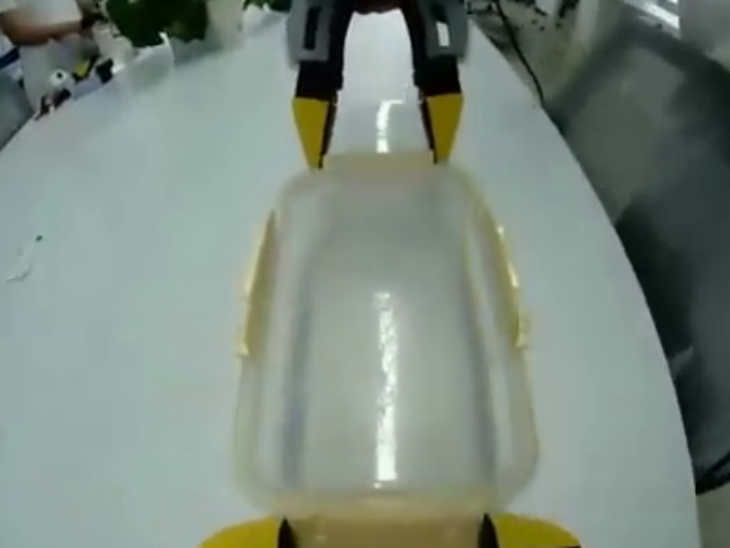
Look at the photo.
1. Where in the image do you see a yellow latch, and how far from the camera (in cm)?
(383, 541), 9.8 cm
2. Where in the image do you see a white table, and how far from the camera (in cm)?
(68, 374), 22.2 cm
